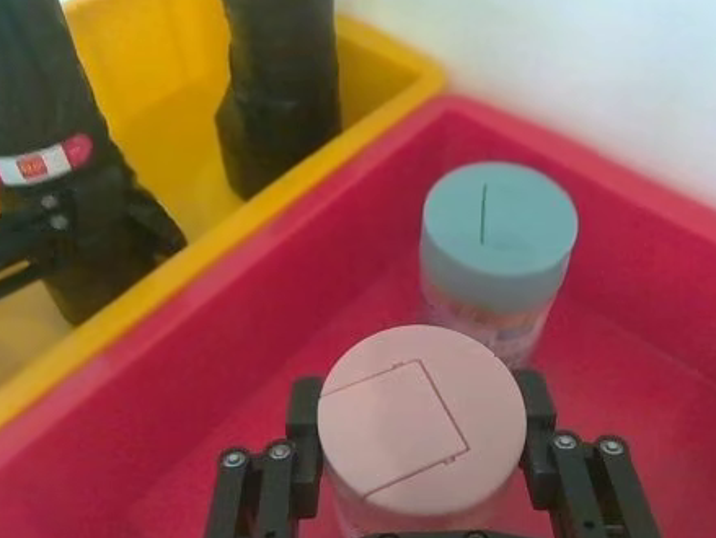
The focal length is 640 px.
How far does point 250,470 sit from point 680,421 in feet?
0.570

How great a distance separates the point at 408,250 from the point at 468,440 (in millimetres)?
156

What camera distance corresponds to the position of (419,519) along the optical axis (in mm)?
140

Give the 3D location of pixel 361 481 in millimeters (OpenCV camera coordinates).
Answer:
(1, 48, 144)

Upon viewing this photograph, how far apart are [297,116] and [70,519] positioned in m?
0.167

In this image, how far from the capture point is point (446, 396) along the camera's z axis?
0.503 feet

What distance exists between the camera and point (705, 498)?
218 mm

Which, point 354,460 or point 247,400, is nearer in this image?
point 354,460

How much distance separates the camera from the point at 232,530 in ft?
0.427

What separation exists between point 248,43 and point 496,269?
0.131m

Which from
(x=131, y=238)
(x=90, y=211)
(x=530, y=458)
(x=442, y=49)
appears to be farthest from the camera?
(x=442, y=49)

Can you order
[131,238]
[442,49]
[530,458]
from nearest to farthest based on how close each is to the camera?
[530,458], [131,238], [442,49]

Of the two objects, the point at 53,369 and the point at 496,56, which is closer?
the point at 53,369

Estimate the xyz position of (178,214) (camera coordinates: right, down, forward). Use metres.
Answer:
(-0.086, -0.026, 0.314)

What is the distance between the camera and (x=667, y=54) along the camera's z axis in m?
0.214

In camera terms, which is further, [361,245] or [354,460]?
[361,245]

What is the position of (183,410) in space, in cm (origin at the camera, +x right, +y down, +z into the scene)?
(-5.9, 4.8, 22.0)

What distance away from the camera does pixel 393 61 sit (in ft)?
0.918

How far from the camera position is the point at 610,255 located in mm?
245

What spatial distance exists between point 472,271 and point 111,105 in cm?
22.9

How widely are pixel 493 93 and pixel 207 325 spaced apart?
15.7 centimetres

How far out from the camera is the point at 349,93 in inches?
11.95

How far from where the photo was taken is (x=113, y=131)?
34.0cm
